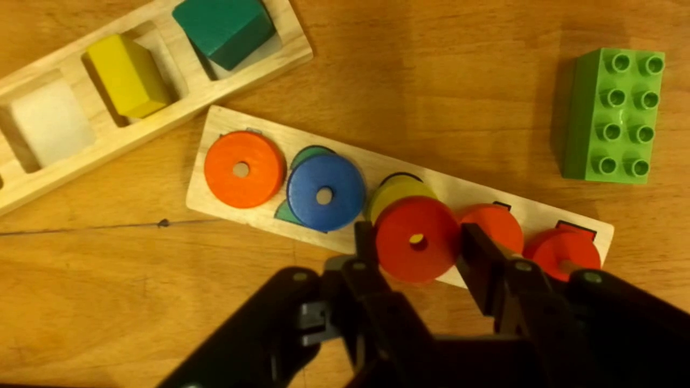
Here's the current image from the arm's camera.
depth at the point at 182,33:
19.1cm.
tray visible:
Yes.
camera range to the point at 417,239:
16.3cm.
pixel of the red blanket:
Not visible.
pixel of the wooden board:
453,191
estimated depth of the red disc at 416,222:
15.8cm.
